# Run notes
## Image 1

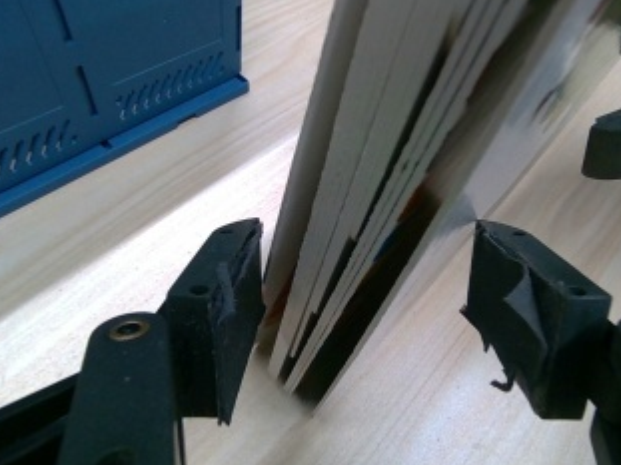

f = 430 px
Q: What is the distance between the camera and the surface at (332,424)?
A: Around 15.6cm.
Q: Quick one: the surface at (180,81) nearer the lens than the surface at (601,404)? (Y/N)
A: N.
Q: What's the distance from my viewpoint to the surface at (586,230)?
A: Around 22.4cm.
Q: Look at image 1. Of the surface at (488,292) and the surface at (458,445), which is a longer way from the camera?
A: The surface at (458,445).
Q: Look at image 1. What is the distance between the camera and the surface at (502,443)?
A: Around 15.9cm.
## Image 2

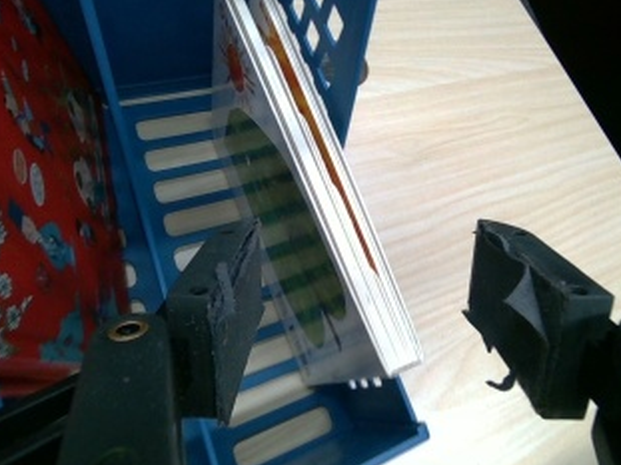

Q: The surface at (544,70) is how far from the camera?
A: Around 42.7cm.
